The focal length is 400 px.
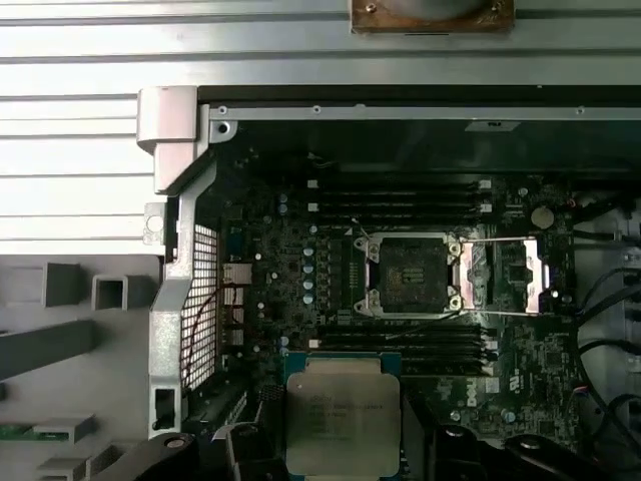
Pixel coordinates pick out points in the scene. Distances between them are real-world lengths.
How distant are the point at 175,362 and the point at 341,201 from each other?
0.664 feet

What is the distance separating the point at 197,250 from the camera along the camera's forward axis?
0.24 m

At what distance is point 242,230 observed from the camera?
35.3cm

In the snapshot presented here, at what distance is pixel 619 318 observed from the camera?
355mm

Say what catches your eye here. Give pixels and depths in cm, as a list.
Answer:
- cpu (341, 415): 14.8 cm

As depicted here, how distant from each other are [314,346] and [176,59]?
1.006ft

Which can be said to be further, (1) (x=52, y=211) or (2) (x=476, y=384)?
(1) (x=52, y=211)

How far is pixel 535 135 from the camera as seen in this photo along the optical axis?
0.787 ft

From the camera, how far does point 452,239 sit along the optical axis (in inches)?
13.70

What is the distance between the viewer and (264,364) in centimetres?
34.6

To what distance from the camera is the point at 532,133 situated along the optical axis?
0.778 ft

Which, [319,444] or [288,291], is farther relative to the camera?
[288,291]

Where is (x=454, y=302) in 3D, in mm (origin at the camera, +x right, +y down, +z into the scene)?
(117, 50, 343)

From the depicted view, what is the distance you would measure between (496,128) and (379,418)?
0.17m

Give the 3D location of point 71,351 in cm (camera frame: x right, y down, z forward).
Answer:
(-21.2, 9.1, 33.7)

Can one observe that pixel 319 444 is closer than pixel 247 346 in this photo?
Yes

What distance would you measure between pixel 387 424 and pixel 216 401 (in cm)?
16.4

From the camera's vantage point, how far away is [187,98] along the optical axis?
0.685 ft
